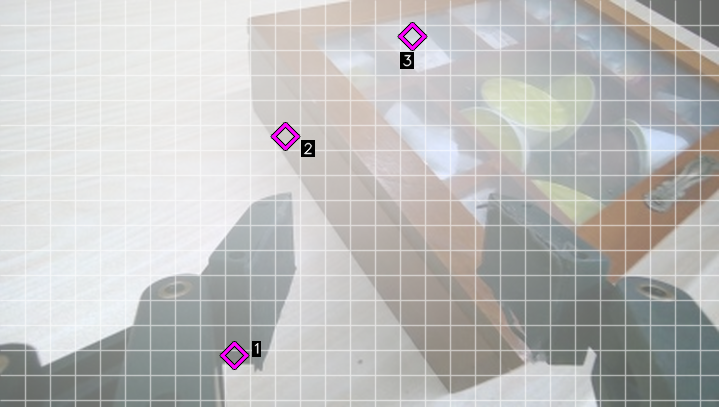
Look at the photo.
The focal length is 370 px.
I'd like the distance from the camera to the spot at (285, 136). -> 20 centimeters
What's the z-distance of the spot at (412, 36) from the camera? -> 22 centimeters
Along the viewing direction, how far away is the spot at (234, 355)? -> 7 centimeters
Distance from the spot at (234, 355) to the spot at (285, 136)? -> 15 centimeters
